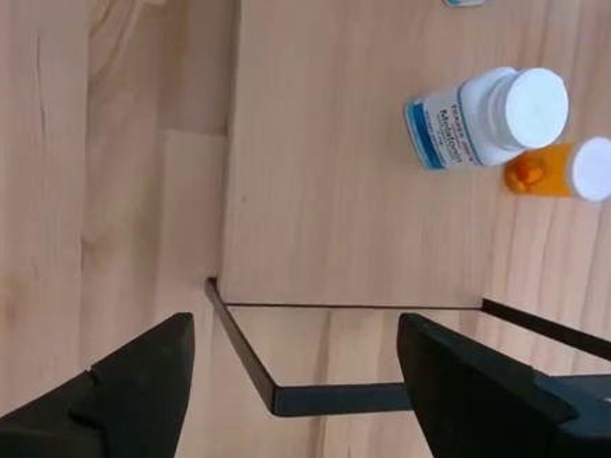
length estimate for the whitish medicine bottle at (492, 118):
3.4 in.
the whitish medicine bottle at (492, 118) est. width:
1.9 in.
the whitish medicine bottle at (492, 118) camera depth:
8.9 in.
